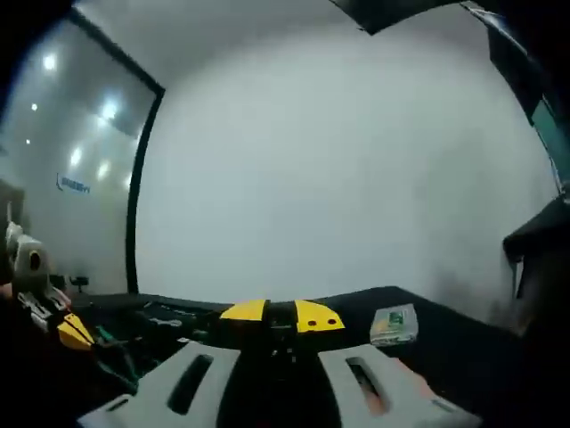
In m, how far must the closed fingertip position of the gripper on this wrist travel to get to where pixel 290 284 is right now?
0.522

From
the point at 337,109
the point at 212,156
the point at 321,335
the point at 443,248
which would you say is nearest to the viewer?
the point at 321,335

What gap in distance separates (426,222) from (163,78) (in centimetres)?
198.3

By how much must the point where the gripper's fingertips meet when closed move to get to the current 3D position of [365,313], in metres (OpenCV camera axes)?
(0.143, 0.134, 0.165)

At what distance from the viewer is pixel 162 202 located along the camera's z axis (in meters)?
0.826

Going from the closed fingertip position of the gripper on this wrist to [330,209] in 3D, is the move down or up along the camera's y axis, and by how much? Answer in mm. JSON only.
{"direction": "up", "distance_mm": 67}

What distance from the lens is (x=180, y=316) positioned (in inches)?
13.18

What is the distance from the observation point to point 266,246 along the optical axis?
0.659 meters

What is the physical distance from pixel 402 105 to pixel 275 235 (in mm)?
799

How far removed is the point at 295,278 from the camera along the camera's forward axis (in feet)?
2.013

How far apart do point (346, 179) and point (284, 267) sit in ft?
1.237

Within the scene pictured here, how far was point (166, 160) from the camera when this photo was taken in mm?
883

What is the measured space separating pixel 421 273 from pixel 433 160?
0.439 metres

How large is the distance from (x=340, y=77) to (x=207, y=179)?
814 mm

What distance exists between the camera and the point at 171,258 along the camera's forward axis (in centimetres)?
74.9

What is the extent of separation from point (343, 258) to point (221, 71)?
4.285 feet

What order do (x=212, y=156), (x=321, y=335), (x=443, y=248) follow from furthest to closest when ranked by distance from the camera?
(x=212, y=156)
(x=443, y=248)
(x=321, y=335)

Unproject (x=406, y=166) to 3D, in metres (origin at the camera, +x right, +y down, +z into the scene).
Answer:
(0.465, -0.175, 0.587)

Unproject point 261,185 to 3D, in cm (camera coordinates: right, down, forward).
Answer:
(-8.5, -10.1, 70.7)

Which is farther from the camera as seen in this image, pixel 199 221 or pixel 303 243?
pixel 199 221

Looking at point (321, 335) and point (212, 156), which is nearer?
point (321, 335)

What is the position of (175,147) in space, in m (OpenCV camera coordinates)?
(-0.602, -0.363, 0.882)

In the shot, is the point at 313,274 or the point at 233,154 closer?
the point at 313,274

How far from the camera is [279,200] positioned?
680 mm

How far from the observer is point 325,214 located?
2.073 ft

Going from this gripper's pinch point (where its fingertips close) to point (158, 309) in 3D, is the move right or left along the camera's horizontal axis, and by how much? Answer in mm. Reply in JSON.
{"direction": "left", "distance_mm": 344}

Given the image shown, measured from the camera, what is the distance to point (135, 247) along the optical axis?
0.829 meters
